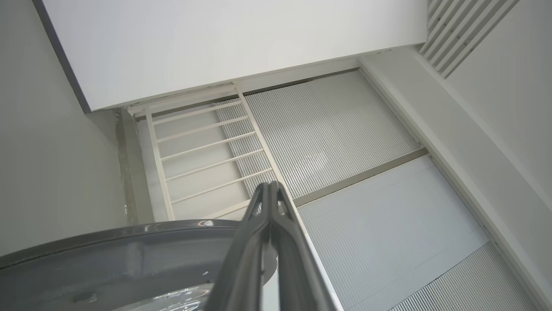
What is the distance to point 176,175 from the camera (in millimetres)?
1300

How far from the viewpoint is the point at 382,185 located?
4.328 ft

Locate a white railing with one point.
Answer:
(202,147)
